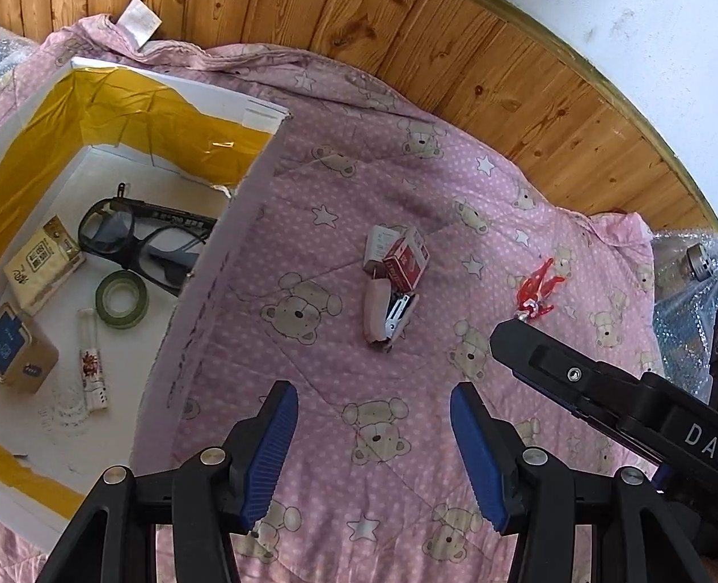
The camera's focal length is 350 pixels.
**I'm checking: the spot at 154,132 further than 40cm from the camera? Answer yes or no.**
no

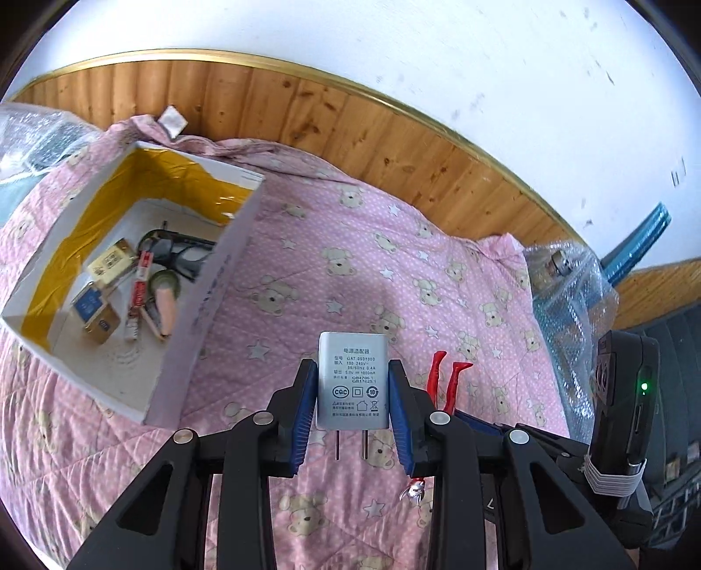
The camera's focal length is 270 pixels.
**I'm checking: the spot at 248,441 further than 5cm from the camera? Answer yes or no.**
yes

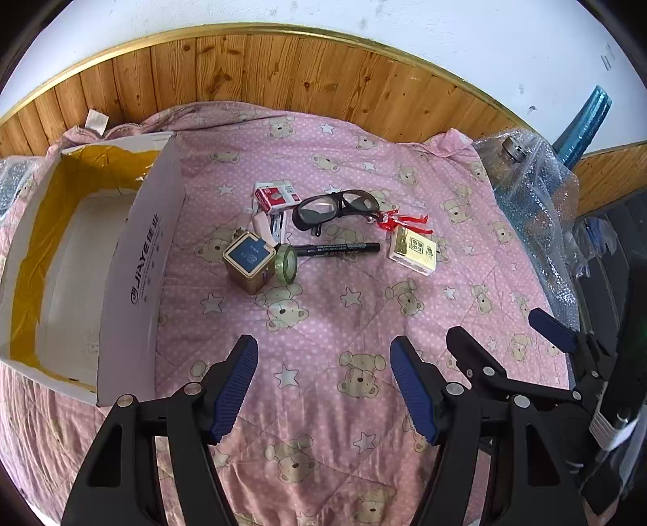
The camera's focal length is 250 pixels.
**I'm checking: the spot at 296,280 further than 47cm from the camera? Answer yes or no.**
no

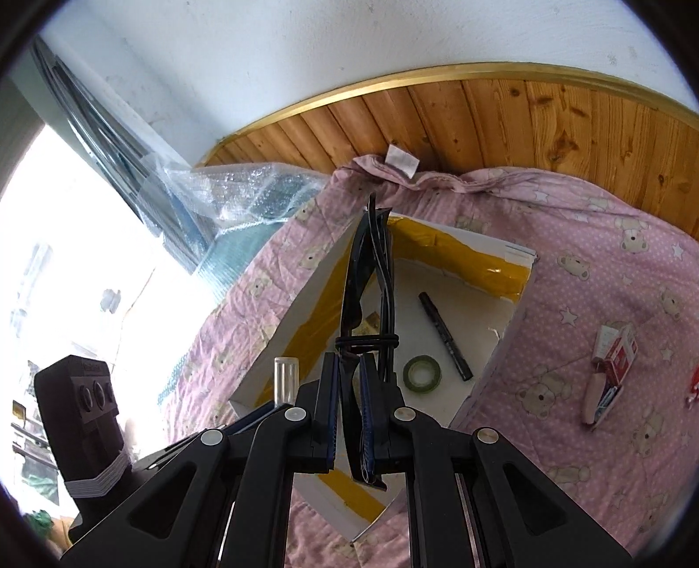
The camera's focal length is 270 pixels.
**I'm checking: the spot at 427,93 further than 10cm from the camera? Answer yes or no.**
yes

